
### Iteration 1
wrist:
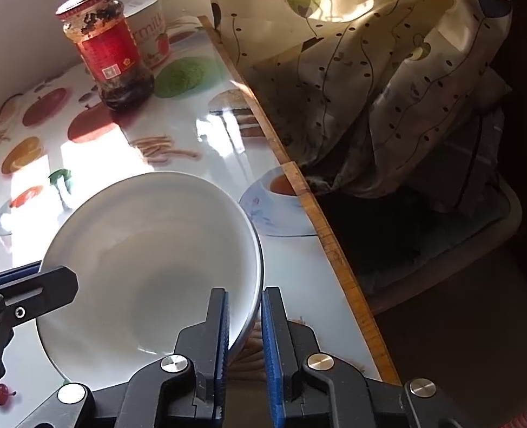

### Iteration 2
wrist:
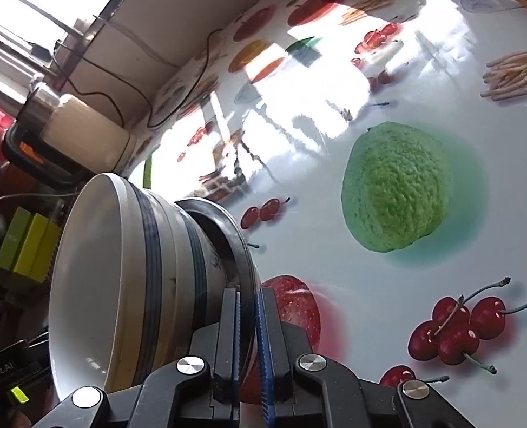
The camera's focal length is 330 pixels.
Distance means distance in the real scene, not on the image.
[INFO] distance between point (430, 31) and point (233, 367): 27 cm
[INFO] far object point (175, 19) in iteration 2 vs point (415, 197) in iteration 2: point (175, 19) in iteration 2
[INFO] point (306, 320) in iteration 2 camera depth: 19 cm
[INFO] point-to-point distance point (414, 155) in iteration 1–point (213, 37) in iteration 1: 32 cm
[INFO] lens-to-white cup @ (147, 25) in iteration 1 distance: 33 cm
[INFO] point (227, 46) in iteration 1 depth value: 44 cm
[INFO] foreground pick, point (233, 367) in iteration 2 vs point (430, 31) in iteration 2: point (233, 367) in iteration 2
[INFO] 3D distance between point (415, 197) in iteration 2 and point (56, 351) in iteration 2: 22 cm
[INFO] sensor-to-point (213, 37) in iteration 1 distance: 41 cm
